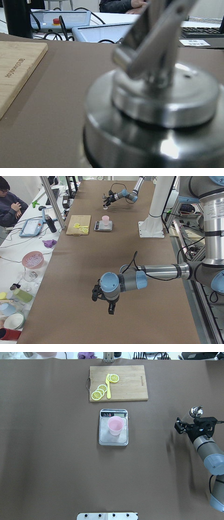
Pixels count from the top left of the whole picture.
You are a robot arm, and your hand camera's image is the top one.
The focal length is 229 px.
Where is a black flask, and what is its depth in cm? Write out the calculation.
Pixel: (17, 4)
Edges: (3, 7), (29, 5)
Apparent size = √((29 - 3)² + (7 - 5)²) = 26 px
Real size ≈ 7.3 cm
Depth = focal length · real size / apparent size = 229 · 7.3 / 26 = 64.3 cm
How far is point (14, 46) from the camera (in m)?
0.471
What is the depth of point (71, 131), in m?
0.291
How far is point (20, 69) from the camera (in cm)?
38.9
